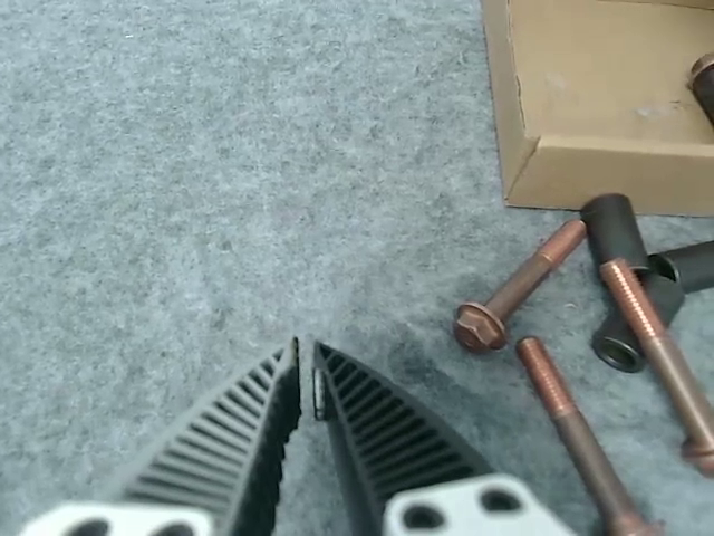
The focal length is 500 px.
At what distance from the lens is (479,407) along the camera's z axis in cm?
16.6

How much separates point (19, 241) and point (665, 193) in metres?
0.247

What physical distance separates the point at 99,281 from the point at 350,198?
0.328 ft

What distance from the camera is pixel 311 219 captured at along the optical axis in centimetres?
19.9

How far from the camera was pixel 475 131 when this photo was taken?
0.724 feet

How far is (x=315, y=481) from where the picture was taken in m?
0.155

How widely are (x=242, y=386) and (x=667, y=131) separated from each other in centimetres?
21.3

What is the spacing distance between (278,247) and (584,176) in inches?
4.58

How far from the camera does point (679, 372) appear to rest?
154mm

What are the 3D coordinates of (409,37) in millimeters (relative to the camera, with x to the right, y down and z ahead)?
(26, -114, 247)

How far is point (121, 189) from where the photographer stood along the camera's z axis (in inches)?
8.08

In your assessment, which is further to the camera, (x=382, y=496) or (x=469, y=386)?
(x=469, y=386)

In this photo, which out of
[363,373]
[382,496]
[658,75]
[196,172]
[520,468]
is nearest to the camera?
[382,496]

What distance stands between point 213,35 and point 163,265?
0.127 m

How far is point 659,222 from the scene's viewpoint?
0.201 meters

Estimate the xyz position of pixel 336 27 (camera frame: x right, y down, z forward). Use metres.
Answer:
(-0.010, -0.120, 0.250)

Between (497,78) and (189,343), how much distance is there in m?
0.166

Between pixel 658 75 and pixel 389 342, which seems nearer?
pixel 389 342

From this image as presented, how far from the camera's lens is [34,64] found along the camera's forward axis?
238 millimetres

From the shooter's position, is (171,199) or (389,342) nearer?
(389,342)

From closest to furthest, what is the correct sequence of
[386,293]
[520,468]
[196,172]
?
[520,468], [386,293], [196,172]

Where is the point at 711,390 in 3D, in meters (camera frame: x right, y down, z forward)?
(0.119, 0.040, 0.170)

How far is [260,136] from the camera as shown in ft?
0.716
